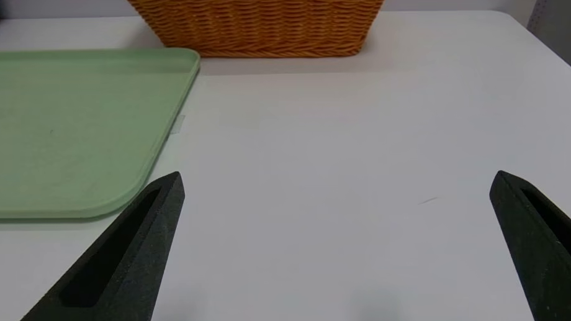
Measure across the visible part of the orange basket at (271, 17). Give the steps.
Actual size ≈ 24.2 cm
Opposite edges: (141, 16), (375, 16)
Size in pixels = 375 − 141 = 234 px
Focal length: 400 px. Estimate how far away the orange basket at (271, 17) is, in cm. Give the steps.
Depth = focal length × actual size / size in pixels = 400 × 24.2 / 234 = 41.4 cm
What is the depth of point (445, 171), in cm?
29.6
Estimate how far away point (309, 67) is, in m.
0.43
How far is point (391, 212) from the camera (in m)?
0.26
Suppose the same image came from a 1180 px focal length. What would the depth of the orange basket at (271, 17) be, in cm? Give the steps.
Depth = focal length × actual size / size in pixels = 1180 × 24.2 / 234 = 122.0 cm
